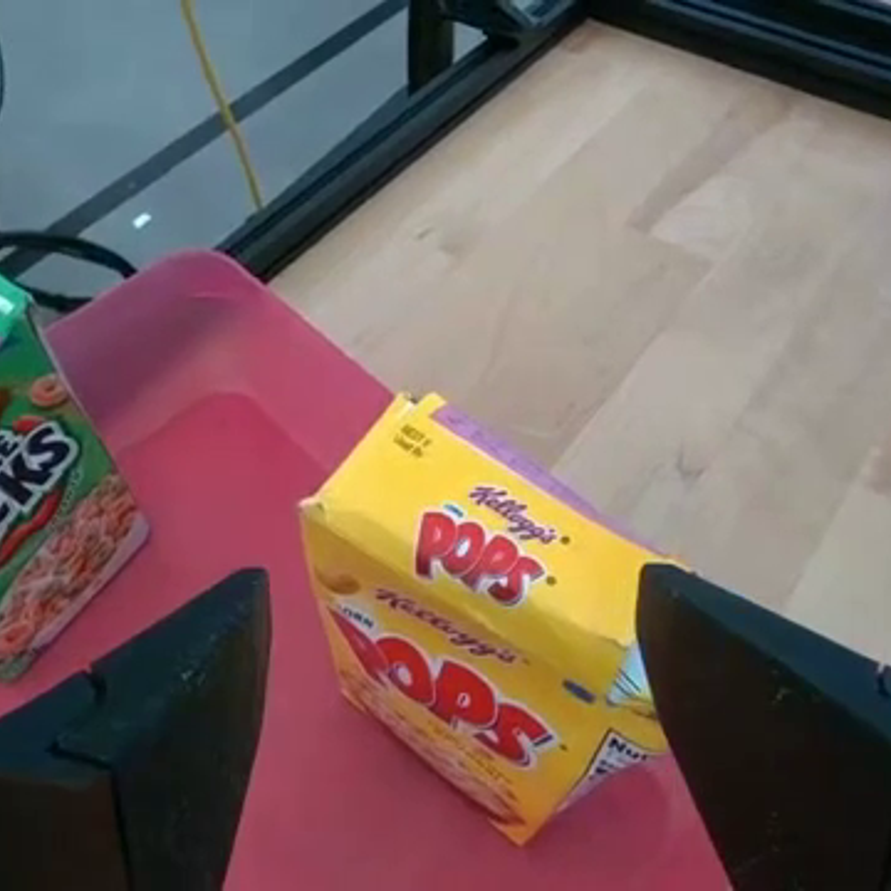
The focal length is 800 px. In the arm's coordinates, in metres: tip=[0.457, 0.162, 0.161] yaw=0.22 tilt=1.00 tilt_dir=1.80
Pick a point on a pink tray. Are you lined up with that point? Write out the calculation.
Pink tray: pixel (219, 471)
Spot straight below the gripper: (417, 846)
Error right in the image ≈ -0.074 m
Error up in the image ≈ 0.132 m
Image right, in the arm's axes = (cos(yaw), sin(yaw)) = (cos(0.22), sin(0.22)) = (0.976, 0.218)
Image up, in the arm's axes = (-sin(yaw), cos(yaw)) = (-0.218, 0.976)
Move = error right · image right + error up · image up = -0.074 · (0.976, 0.218) + 0.132 · (-0.218, 0.976) = (-0.101, 0.113) m
New position = tip + move = (0.457, 0.162) + (-0.101, 0.113) = (0.356, 0.275) m
Length of the move = √((-0.101)² + 0.113²) = 0.152 m
Lined up (within 0.02 m)? 0.152 ≥ 0.02, so no
